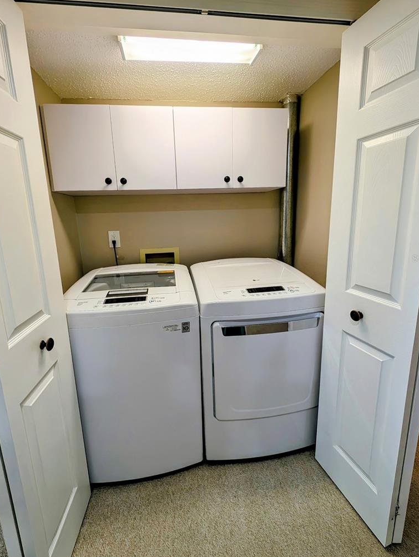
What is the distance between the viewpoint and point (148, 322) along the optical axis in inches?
48.5

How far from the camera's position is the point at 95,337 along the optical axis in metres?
1.20

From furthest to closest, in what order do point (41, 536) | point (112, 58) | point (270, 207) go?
point (270, 207), point (112, 58), point (41, 536)

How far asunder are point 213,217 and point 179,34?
113cm

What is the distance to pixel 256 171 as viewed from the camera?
5.28 feet

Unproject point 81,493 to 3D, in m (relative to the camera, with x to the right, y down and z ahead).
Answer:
(-0.61, 1.01, 1.28)

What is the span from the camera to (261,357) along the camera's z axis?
1.41 m

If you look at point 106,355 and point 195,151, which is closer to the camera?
point 106,355

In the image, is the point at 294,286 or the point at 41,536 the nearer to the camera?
the point at 41,536

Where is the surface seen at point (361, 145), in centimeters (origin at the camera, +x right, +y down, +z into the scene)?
(62, -55, 102)

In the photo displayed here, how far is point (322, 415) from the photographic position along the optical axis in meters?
1.48

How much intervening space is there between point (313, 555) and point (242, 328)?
97cm

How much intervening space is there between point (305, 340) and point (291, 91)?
5.36ft

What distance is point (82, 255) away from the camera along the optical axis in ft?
6.17

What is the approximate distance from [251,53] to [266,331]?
4.67ft

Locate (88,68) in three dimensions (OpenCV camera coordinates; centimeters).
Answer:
(-66, -115, 127)

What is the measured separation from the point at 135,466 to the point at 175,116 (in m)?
1.97

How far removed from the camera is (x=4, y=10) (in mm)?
719

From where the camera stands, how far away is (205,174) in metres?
1.55

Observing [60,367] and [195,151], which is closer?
[60,367]

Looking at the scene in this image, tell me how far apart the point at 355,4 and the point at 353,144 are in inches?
22.1

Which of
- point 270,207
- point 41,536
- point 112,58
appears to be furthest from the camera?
point 270,207

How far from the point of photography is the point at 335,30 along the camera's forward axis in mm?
1028
